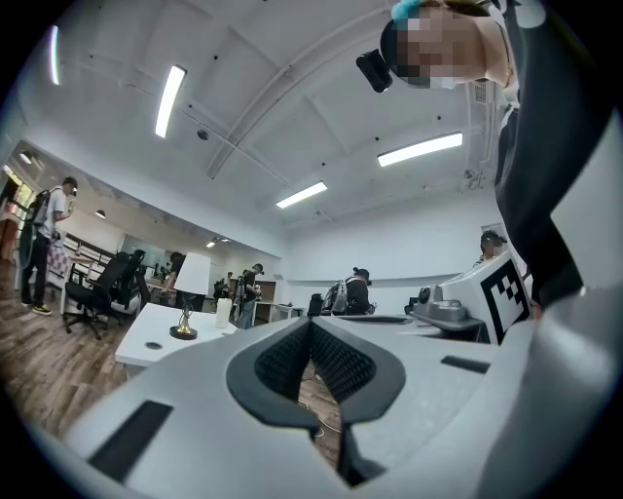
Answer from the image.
(1) Is pixel (285, 283) nearer the camera than pixel (245, 130) is?
Solution: no
(2) Now find how far pixel (285, 283) is from pixel (378, 189). Report lengths in metres. Number only.
Solution: 3.31
(3) How far from pixel (431, 244) is pixel (175, 240), in metres? Number only.
Solution: 7.53
(4) Work out which of pixel (431, 244) and pixel (175, 240) is closer to the camera.
Solution: pixel (431, 244)
